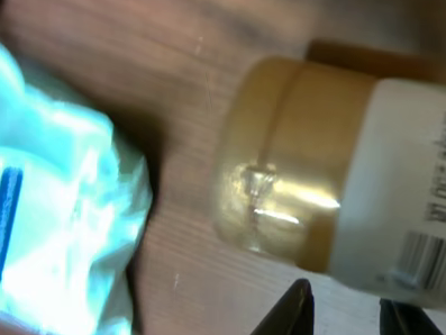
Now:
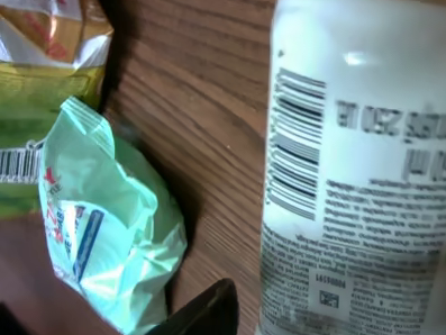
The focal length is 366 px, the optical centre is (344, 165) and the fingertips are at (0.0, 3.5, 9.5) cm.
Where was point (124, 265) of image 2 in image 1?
[68, 237]
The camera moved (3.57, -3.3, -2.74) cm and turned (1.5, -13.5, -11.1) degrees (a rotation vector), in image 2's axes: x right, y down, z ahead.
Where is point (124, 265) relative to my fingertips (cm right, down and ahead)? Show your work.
Match in image 1: (68, 237)
Lens distortion: small
Without the rotation = (68, 237) rotated by (-1.5, 13.5, 11.1) degrees = (176, 197)
Parallax in y = 197 − 265 = -68 px
Pixels from centre = 197 − 165 = 32 px
Depth = (focal length × move down − pixels from centre × move ahead) / parallax = (366 × (-3.3) − 32 × (-2.74)) / (-68) = (-1207.8 − (-87.68)) / (-68) = -1120.12 / (-68) = 16.5 cm
Right of the camera ≈ -10.1 cm
Down from the camera ≈ 4.6 cm
From the fingertips = (right, down, depth) − fingertips = (-10.1, 4.6, 16.5) − (0.0, 3.5, 9.5) = (-10.1, 1.1, 7.0) cm
If I closed now, would that point be between the fingertips? no
